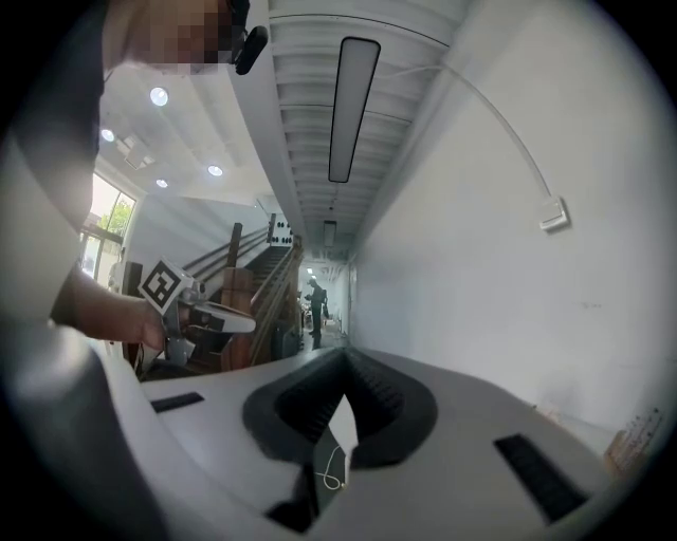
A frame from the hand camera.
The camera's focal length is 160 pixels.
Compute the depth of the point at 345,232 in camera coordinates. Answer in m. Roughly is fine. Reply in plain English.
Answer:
Roughly 3.7 m from the viewpoint.
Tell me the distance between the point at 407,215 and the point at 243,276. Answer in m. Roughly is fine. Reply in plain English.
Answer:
About 1.4 m.
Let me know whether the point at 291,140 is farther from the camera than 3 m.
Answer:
No.
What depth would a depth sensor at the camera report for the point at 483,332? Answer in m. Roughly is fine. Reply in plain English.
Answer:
Approximately 0.5 m.
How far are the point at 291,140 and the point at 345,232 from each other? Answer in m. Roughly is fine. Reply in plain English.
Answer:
2.5 m or so.
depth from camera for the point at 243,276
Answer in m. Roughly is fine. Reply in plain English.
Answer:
Its depth is about 1.0 m.
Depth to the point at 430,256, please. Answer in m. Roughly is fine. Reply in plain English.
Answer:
It's 1.0 m away.
